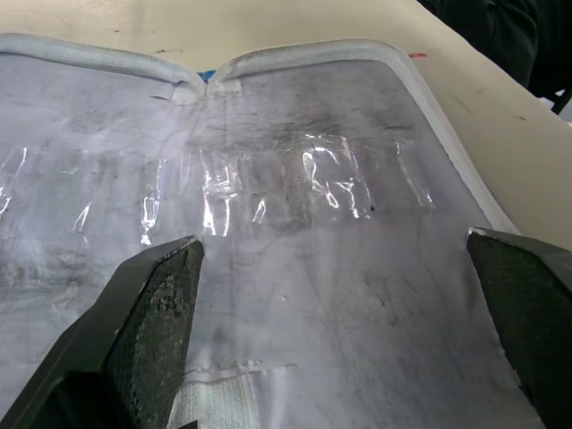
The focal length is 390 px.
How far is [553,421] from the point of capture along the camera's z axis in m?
0.065

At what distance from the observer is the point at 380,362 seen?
0.085 metres

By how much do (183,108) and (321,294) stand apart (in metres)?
0.089

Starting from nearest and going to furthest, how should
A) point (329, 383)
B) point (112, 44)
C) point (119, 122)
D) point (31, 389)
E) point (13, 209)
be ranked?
point (31, 389) → point (329, 383) → point (13, 209) → point (119, 122) → point (112, 44)

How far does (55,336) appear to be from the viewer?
0.288 ft

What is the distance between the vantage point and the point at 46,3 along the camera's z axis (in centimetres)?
26.0

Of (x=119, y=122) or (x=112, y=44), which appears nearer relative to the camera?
(x=119, y=122)

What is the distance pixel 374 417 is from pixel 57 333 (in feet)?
0.231

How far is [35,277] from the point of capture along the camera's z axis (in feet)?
0.318

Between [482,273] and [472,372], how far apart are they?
2.3 cm

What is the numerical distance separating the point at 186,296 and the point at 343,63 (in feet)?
0.390

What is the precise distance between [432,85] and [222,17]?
0.130 metres

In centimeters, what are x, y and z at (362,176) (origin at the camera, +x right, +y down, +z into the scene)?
(2.3, -1.2, 11.9)

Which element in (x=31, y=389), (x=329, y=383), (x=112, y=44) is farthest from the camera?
(x=112, y=44)

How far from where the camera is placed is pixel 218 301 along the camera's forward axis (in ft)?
0.312

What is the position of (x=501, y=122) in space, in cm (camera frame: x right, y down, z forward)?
(8.4, -3.6, 14.8)

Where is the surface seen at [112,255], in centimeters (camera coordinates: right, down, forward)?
(-4.4, 1.1, 10.2)

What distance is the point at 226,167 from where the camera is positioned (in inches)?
4.81

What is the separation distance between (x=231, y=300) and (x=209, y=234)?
2.1 centimetres

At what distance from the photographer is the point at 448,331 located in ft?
0.289

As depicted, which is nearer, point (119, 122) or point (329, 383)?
point (329, 383)

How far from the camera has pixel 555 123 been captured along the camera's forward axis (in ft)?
0.480

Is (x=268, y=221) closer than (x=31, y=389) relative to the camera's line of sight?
No
